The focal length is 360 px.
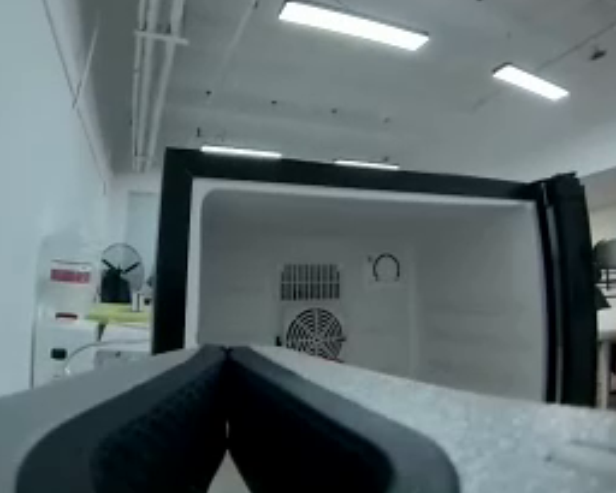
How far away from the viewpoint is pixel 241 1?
2895mm

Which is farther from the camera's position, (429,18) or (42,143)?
(429,18)

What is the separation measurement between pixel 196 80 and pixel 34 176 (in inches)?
144.14

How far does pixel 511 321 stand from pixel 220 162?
0.376 m

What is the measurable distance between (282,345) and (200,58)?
167.10 inches

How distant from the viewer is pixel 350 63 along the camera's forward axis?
4141 millimetres

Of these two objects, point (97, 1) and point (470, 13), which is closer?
point (97, 1)

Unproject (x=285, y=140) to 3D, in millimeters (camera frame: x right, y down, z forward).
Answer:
(-327, -1649, 5515)

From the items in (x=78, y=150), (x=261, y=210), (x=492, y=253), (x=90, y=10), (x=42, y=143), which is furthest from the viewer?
(x=78, y=150)

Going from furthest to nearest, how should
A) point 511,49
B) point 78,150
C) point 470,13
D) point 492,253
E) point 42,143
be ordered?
point 511,49
point 470,13
point 78,150
point 42,143
point 492,253

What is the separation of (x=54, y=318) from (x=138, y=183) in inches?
160.25

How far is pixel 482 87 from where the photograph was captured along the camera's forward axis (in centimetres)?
473.3

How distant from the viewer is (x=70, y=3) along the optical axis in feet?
4.161

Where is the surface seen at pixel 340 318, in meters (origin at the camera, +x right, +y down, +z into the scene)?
(0.047, 0.102, 0.526)

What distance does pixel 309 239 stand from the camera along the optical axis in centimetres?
51.3

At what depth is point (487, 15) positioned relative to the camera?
329.1cm

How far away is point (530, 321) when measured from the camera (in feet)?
1.313

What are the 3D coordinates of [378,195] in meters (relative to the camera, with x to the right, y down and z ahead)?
(0.061, -0.042, 0.314)

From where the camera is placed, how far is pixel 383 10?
10.525 ft

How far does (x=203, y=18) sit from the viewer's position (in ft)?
10.083

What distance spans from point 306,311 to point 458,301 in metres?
0.203

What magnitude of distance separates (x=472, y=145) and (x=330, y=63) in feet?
9.665

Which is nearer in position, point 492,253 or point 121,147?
point 492,253
